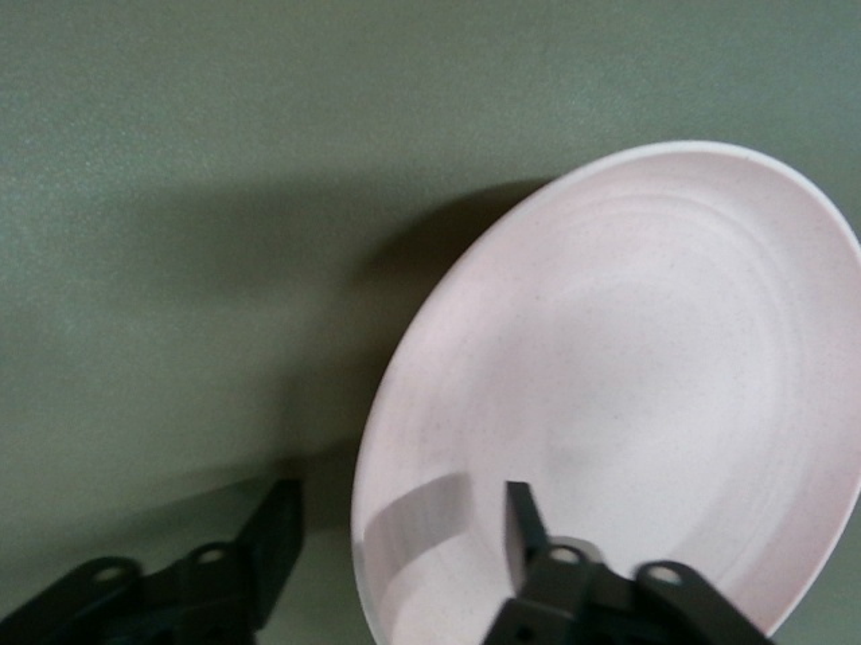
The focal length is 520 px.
Question: up/down in my cam frame to face the pink plate at (632, 390)
Answer: up

Question: how far left or right do the fingers have to go to be in line with the pink plate at (632, 390)
[cm] Use signs: + is right.
Answer: 8.0

Question: From the fingertips, how far forward (along the gripper axis) is the pink plate at (632, 390) (cm)?
Answer: 2.3

